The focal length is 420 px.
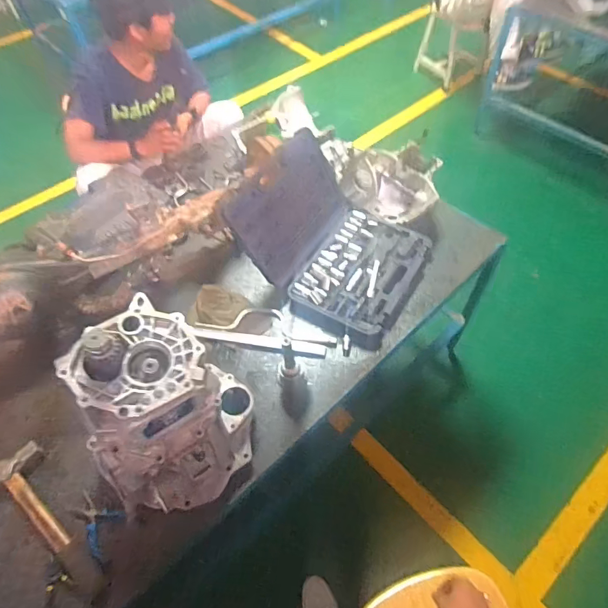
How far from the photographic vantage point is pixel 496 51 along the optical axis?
213.4 cm

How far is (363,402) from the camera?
144.5 centimetres

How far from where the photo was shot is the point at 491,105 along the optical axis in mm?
2280

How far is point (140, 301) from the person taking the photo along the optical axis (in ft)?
2.220

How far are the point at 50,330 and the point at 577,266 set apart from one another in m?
2.161

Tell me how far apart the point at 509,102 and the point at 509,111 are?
47 mm

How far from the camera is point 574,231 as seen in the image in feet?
7.153

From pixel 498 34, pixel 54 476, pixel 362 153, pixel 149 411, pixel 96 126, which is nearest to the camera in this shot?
pixel 149 411

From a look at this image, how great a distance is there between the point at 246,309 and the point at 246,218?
24.1cm

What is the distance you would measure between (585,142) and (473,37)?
0.854 m

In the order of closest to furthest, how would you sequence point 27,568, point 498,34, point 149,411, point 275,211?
point 149,411, point 27,568, point 275,211, point 498,34

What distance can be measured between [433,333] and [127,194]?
1110mm

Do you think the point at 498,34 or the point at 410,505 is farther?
the point at 498,34

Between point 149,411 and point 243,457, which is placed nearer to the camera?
point 149,411

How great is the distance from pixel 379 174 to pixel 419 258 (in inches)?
12.19

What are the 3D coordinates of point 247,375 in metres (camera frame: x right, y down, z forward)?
(-0.137, 0.175, 1.019)

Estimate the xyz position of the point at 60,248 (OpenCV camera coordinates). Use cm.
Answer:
(-57.8, -13.0, 100.5)

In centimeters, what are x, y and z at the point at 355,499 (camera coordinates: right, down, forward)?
(17.7, 67.5, 142.8)

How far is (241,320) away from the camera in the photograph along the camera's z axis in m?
1.118

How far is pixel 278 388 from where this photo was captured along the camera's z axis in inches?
38.81

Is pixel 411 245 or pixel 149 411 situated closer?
pixel 149 411

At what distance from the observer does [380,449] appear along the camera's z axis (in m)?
1.442

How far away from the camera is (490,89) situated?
2249mm
